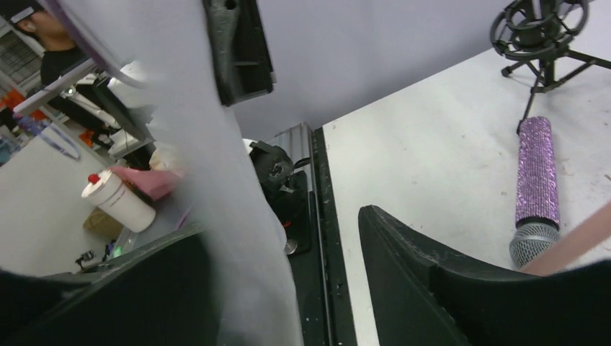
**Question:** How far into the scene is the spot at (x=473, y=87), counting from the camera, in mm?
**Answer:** 603 mm.

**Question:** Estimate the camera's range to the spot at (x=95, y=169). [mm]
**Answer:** 2568 mm.

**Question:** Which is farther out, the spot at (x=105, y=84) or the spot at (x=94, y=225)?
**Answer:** The spot at (x=94, y=225).

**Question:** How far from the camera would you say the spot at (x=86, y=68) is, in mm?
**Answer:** 823 mm.

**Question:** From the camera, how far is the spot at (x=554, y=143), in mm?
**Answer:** 439 mm.

